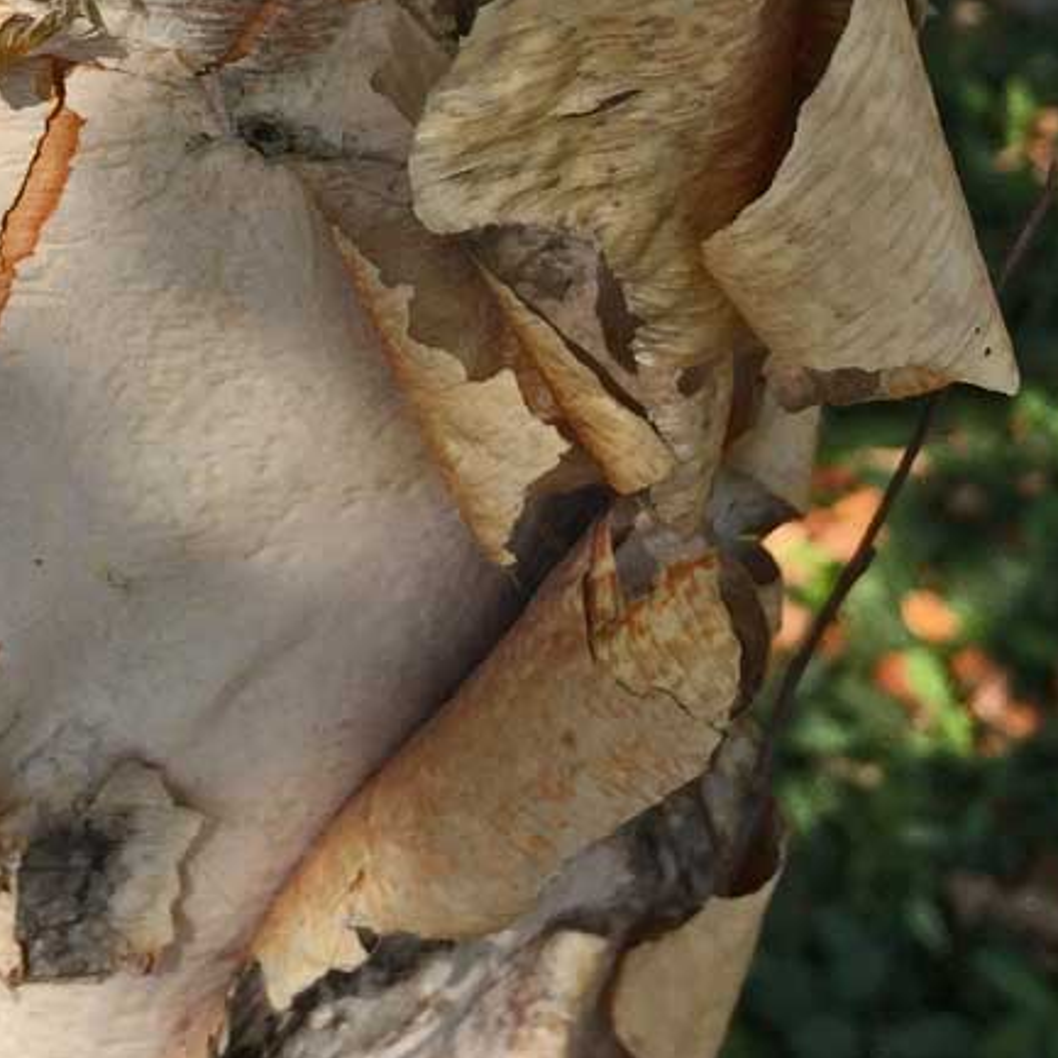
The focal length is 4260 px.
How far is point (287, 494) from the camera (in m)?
0.500
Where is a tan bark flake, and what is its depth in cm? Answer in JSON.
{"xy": [863, 221], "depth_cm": 45.8}
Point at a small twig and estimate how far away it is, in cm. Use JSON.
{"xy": [858, 568], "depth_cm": 56.6}
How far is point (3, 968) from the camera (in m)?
0.530
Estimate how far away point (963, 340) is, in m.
0.475
